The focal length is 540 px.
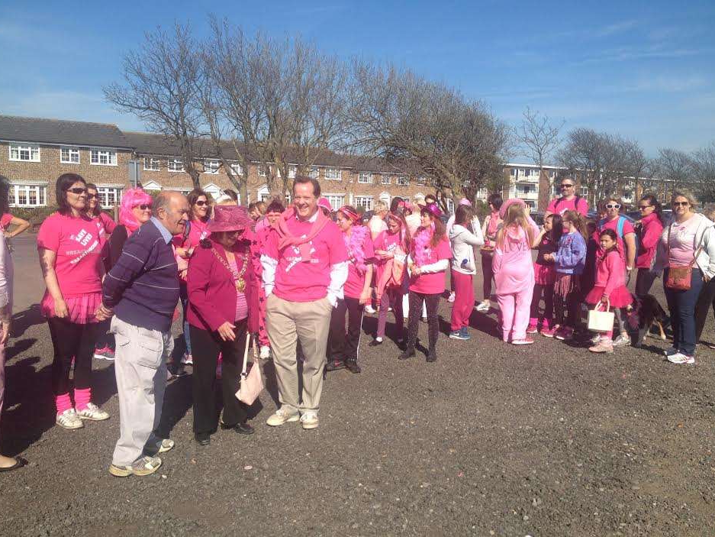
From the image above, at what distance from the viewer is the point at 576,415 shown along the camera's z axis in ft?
16.7

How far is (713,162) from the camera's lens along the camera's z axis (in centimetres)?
5105

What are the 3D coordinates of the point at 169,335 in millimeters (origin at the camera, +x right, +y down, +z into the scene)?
(-1390, 495, 3979)

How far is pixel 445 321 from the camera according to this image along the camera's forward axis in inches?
358

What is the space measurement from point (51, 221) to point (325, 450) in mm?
2891

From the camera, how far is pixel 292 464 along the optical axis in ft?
13.2

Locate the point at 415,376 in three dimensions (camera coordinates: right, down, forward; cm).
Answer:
(66, 124, 616)

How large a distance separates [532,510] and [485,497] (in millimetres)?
300

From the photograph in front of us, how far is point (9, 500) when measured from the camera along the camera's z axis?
3464 mm

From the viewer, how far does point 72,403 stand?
5.04m

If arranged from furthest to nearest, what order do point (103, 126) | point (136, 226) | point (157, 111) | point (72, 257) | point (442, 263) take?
point (103, 126)
point (157, 111)
point (442, 263)
point (136, 226)
point (72, 257)

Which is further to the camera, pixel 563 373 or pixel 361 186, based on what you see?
pixel 361 186

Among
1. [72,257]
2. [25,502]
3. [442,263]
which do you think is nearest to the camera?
[25,502]

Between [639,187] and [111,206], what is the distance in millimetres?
50287

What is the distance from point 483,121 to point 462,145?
1774 millimetres

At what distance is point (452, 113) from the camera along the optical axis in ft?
93.6

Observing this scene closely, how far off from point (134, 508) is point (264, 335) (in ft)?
11.4

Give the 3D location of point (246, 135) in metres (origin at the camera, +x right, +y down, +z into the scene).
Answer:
(-5.55, -6.67, 27.07)

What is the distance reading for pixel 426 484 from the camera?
12.2ft

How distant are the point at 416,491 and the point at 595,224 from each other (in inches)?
262

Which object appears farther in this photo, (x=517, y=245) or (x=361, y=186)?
(x=361, y=186)

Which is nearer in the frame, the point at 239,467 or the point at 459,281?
the point at 239,467

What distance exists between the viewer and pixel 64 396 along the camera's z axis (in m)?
4.61
